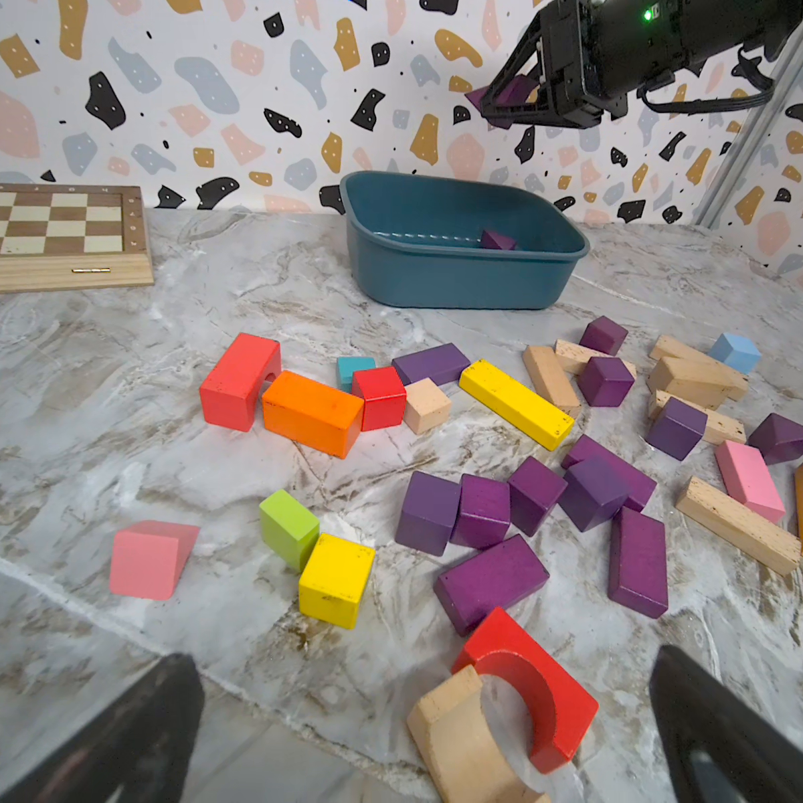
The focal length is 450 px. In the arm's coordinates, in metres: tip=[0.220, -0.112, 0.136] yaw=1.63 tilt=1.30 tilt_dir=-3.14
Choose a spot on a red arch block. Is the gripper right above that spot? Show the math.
Red arch block: pixel (502, 650)
Spot straight below the gripper: (365, 794)
Gap right in the image ≈ 0.054 m
Gap up in the image ≈ 0.045 m
Image right, in the arm's axes = (cos(yaw), sin(yaw)) = (cos(1.63), sin(1.63)) = (-0.059, 0.998)
Image up, in the arm's axes = (-sin(yaw), cos(yaw)) = (-0.998, -0.059)
Move = gap right × image right + gap up × image up = 0.054 × (-0.059, 0.998) + 0.045 × (-0.998, -0.059) = (-0.048, 0.051) m
Target = tip + move = (0.220, -0.112) + (-0.048, 0.051) = (0.172, -0.061) m
Distance to move = √((-0.048)² + 0.051²) = 0.070 m
Lined up (within 0.02 m)? 0.070 ≥ 0.02, so no
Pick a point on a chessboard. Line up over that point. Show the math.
Chessboard: pixel (39, 246)
Spot straight below the gripper: (365, 794)
Gap right in the image ≈ -0.273 m
Gap up in the image ≈ 0.289 m
Image right, in the arm's axes = (cos(yaw), sin(yaw)) = (cos(1.63), sin(1.63)) = (-0.059, 0.998)
Image up, in the arm's axes = (-sin(yaw), cos(yaw)) = (-0.998, -0.059)
Move = gap right × image right + gap up × image up = -0.273 × (-0.059, 0.998) + 0.289 × (-0.998, -0.059) = (-0.272, -0.290) m
Target = tip + move = (0.220, -0.112) + (-0.272, -0.290) = (-0.052, -0.402) m
Distance to move = √((-0.272)² + (-0.290)²) = 0.398 m
Lined up before the move (within 0.02 m)? 0.398 ≥ 0.02, so no
